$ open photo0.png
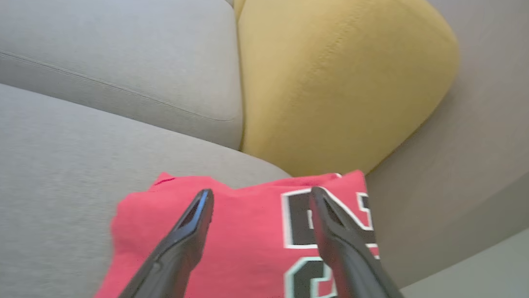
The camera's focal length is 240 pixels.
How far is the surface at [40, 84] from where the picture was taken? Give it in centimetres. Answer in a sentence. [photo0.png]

From where the picture was taken, the surface at [40, 84] is about 38.1 cm away.

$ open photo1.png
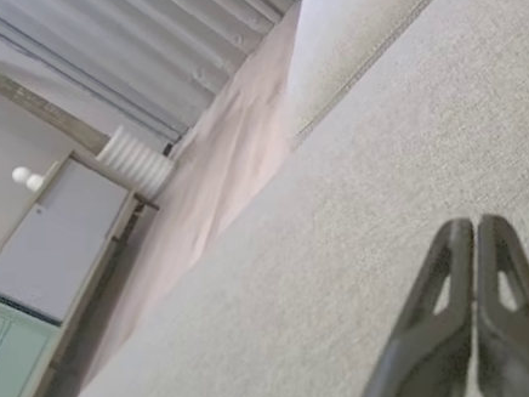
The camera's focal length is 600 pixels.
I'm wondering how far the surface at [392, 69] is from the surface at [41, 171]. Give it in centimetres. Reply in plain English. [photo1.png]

Straight-line distance, the surface at [41, 171] to the surface at [392, 69]: 339.1 cm.

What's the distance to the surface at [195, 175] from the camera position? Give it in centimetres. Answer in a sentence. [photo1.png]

The distance from the camera to the surface at [195, 175] comes out to 308.0 cm.

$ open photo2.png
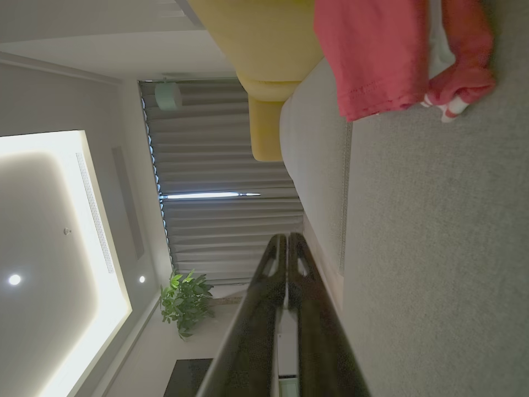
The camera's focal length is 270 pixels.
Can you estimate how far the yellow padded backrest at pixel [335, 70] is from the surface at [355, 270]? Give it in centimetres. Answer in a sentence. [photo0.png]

As the crow flies, the surface at [355, 270] to the yellow padded backrest at pixel [335, 70] is 39.2 cm.

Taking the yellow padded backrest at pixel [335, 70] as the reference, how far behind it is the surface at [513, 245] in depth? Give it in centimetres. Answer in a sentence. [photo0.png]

The depth of the surface at [513, 245] exceeds that of the yellow padded backrest at pixel [335, 70] by 9.5 cm.

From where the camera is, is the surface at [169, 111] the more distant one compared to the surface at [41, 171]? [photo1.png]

Yes.

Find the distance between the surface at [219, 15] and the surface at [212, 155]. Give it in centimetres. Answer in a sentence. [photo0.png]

A string stretched from the surface at [219, 15] to the surface at [212, 155] would measure 92.3 cm.

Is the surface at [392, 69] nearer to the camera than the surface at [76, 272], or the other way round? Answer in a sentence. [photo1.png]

Of the two, the surface at [76, 272] and the surface at [392, 69], the one nearest the camera is the surface at [392, 69].

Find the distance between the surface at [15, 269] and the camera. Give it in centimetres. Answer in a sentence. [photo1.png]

The range from the camera to the surface at [15, 269] is 266.8 cm.

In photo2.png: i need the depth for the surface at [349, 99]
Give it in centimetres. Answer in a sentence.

The surface at [349, 99] lies at roughly 22.4 cm from the camera.

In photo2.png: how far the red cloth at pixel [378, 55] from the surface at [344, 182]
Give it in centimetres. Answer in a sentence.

The straight-line distance between the red cloth at pixel [378, 55] and the surface at [344, 182] is 39.5 cm.

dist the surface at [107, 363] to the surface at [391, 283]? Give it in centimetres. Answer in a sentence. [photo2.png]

Measured point to point, the surface at [107, 363] and the surface at [391, 283] are 370.8 cm apart.

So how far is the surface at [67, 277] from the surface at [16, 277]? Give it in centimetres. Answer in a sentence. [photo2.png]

As the crow flies, the surface at [67, 277] to the surface at [16, 277] is 56.1 cm.

